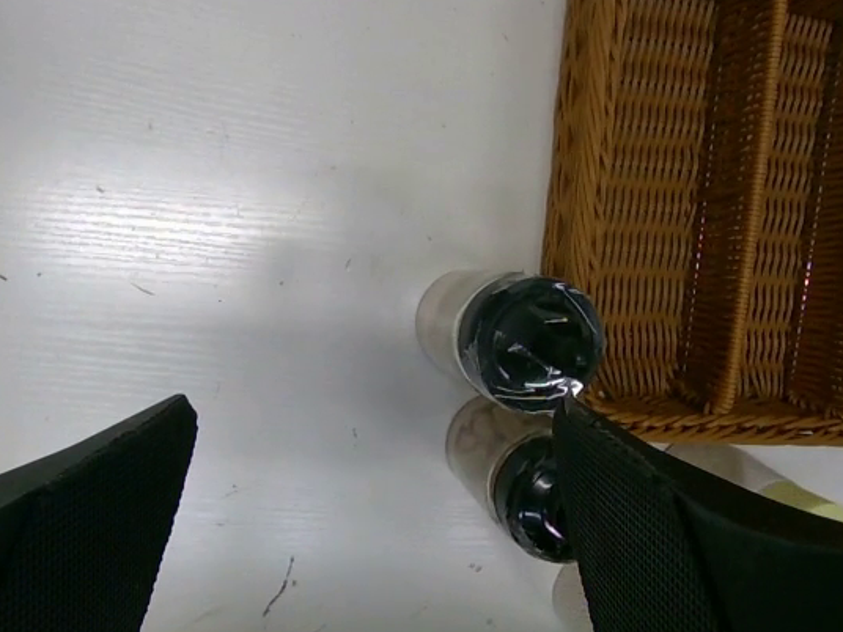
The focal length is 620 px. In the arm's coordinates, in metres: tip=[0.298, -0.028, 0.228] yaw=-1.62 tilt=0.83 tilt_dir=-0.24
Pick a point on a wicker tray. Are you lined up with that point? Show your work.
Wicker tray: pixel (725, 206)
Spot straight below the gripper: (310, 336)
Offset right in the picture ≈ 0.241 m
Offset up in the picture ≈ 0.078 m
Picture right, in the arm's axes = (cos(yaw), sin(yaw)) = (cos(-1.62), sin(-1.62)) = (-0.049, -0.999)
Picture up, in the arm's axes = (-sin(yaw), cos(yaw)) = (0.999, -0.049)
Move = offset right × picture right + offset up × picture up = 0.241 × (-0.049, -0.999) + 0.078 × (0.999, -0.049) = (0.066, -0.245) m
Target = tip + move = (0.298, -0.028) + (0.066, -0.245) = (0.364, -0.273) m
Length of the move = √(0.066² + (-0.245)²) = 0.254 m
Lined up (within 0.02 m)? 0.254 ≥ 0.02, so no
